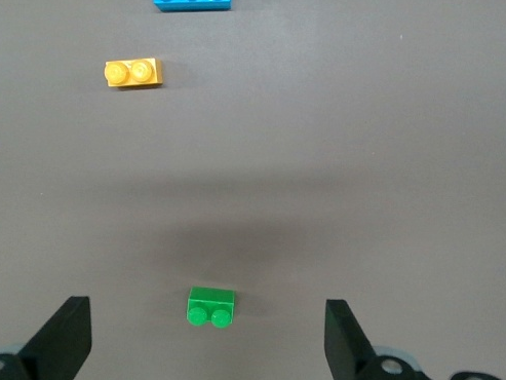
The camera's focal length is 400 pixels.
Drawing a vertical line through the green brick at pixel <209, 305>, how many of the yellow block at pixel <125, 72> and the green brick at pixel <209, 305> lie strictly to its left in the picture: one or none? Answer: one
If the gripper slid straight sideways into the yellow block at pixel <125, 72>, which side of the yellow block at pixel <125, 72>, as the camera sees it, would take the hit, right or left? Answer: right
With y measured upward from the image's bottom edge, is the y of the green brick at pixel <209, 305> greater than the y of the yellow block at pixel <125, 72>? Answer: no
